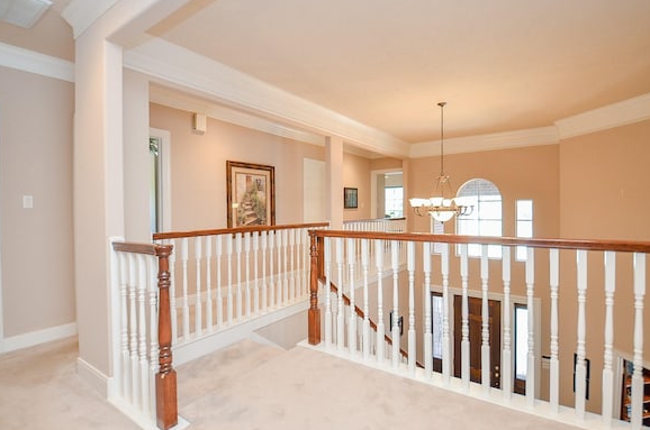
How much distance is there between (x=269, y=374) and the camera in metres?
2.35

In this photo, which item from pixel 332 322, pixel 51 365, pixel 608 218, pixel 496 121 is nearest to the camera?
pixel 51 365

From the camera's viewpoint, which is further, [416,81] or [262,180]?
[262,180]

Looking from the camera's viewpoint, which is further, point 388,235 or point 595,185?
point 595,185

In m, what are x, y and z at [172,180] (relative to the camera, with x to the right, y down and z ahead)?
(-1.78, -0.40, 4.13)

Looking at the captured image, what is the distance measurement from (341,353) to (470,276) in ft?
16.0

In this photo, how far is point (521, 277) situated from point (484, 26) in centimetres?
478

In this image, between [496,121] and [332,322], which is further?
[496,121]

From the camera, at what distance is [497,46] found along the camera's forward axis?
2993mm

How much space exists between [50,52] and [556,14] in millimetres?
3926

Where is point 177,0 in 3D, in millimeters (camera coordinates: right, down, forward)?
(-785, -1140, 1897)

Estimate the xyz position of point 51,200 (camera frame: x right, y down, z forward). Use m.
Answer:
(-2.39, -0.13, 3.10)

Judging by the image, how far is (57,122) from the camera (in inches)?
123

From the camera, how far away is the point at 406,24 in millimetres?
2654

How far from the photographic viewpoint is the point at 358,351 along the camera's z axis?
103 inches

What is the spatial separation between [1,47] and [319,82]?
2666 millimetres

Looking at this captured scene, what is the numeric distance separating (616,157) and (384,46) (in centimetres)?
370

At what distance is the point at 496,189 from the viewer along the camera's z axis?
21.6 feet

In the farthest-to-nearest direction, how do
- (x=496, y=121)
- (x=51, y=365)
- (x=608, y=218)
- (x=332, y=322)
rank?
(x=496, y=121) > (x=608, y=218) > (x=332, y=322) > (x=51, y=365)

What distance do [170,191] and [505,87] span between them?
402cm

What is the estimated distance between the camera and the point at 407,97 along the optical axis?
432cm

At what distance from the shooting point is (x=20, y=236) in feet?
9.67

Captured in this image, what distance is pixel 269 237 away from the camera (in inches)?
150
